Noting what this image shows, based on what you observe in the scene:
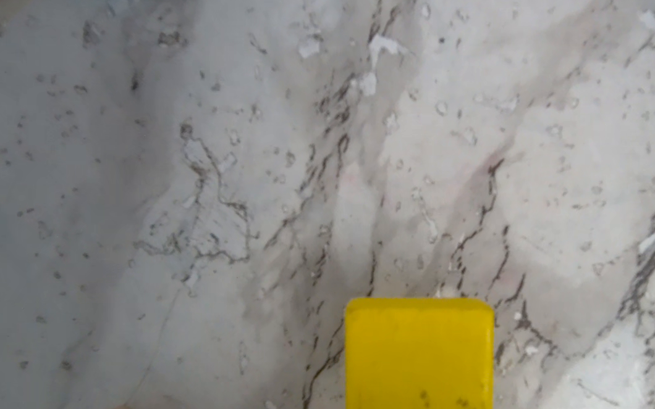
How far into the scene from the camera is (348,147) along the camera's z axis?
120 mm

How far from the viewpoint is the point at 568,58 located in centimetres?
11.0

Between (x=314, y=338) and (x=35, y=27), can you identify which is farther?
(x=35, y=27)

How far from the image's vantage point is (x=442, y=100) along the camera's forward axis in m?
0.116

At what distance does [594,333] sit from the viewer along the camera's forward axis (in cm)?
10.0

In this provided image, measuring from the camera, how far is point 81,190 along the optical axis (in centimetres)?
13.3

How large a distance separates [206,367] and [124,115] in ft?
0.229

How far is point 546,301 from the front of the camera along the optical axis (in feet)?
0.341

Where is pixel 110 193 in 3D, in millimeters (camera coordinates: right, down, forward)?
(-59, -2, 132)

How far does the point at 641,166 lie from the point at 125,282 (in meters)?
0.147

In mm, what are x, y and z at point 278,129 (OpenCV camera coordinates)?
(-12, -19, 124)

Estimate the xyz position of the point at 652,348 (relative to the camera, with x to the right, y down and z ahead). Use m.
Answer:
(0.090, 0.037, 0.097)

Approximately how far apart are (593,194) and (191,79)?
0.116 m

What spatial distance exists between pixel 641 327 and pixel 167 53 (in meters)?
0.150

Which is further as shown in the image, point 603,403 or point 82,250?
point 82,250

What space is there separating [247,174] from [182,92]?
0.091ft

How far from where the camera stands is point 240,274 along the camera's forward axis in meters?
0.122

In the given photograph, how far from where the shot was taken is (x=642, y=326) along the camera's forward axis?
0.321ft

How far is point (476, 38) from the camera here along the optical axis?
11.6 cm

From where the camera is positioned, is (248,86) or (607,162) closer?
(607,162)
